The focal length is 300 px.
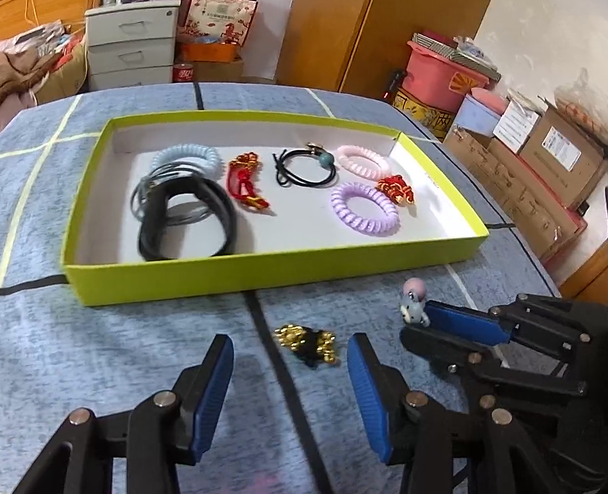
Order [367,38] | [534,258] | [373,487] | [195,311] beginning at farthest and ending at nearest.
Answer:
[367,38], [534,258], [195,311], [373,487]

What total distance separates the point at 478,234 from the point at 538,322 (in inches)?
4.05

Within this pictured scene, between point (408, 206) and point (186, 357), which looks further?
point (408, 206)

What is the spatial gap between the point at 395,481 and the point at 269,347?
0.093 meters

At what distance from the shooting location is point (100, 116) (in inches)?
9.37

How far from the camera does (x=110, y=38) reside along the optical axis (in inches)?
30.85

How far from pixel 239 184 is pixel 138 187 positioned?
68 mm

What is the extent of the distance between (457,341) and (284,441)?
0.321 feet

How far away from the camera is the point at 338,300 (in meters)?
0.168

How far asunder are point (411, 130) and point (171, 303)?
0.399m

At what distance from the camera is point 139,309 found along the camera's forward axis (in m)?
0.130

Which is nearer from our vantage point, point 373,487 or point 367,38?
point 373,487

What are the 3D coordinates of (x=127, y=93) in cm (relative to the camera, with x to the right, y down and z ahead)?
(-21.0, -19.2, 28.2)

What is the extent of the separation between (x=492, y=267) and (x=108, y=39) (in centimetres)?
138.8

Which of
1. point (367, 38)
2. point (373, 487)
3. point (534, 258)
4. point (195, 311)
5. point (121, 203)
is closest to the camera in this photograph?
point (373, 487)

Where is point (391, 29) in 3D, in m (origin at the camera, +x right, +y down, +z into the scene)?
(0.332, -0.802, 0.852)

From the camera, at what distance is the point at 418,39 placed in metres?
0.861

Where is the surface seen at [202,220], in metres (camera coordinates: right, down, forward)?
(-0.062, -0.017, 0.178)

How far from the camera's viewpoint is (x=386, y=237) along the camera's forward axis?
0.700 feet

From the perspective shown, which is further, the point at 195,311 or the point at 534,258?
the point at 534,258

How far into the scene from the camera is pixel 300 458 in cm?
10.4

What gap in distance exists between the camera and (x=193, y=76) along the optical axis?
1.286m

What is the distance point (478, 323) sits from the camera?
0.147 m
